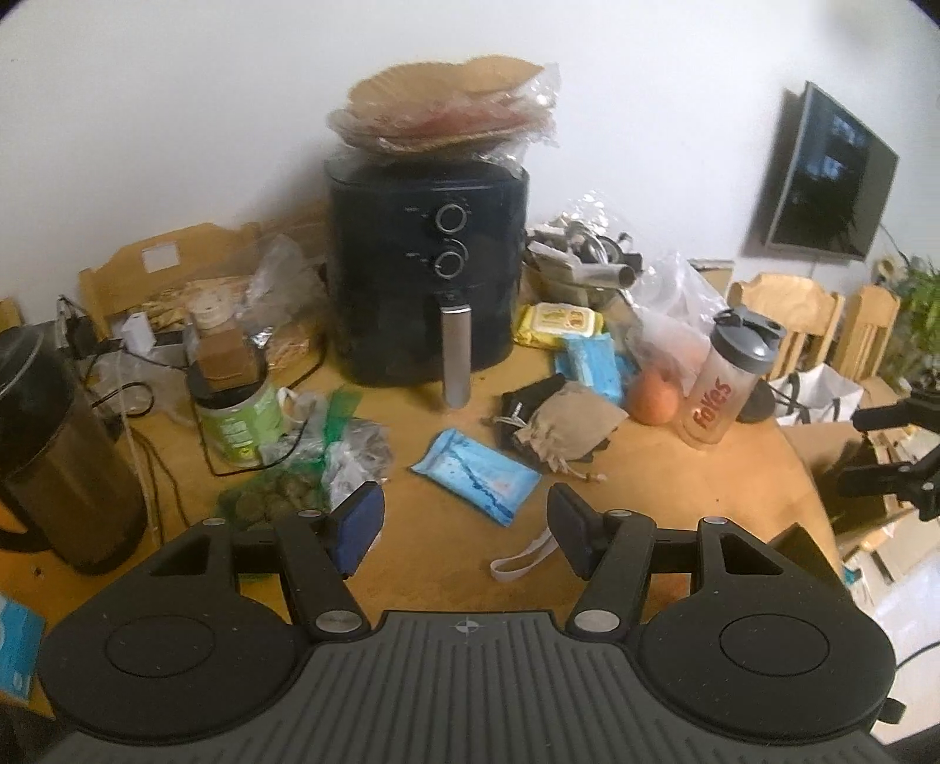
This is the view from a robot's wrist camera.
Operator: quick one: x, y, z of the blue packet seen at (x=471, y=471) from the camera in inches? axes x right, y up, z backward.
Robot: (0.2, -3.4, -18.0)
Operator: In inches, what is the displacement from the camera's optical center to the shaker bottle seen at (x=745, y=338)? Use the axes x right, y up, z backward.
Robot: (12.1, 2.2, -16.1)
